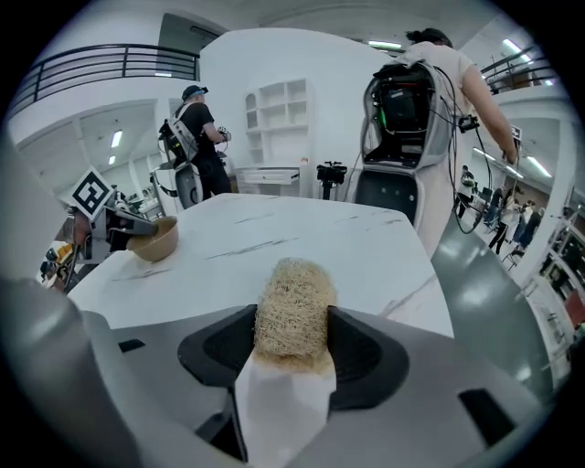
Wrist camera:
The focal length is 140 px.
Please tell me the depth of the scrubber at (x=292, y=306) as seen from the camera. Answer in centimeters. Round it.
10

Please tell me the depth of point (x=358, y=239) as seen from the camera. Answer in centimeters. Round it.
23

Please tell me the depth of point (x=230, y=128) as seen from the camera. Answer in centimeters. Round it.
177

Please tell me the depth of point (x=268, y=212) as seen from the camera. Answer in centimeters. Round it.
36

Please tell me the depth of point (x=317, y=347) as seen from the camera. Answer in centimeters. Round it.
9

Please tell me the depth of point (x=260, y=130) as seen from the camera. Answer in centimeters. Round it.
166

